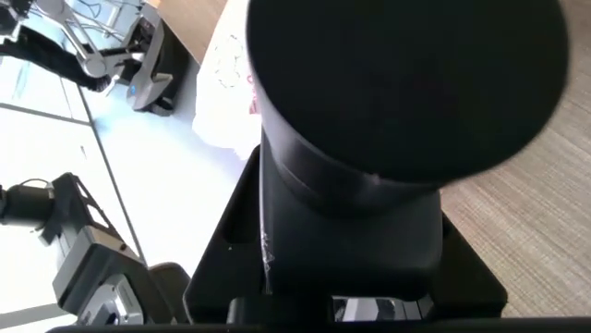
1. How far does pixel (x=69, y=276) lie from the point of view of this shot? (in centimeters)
52.4 centimeters
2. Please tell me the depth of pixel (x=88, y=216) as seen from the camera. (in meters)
0.585 meters
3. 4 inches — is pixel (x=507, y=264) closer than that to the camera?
no
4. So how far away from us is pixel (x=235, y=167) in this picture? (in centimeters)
147.3 centimeters
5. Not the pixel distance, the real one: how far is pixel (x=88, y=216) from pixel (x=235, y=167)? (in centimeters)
90.0 centimeters
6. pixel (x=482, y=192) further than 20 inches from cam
no
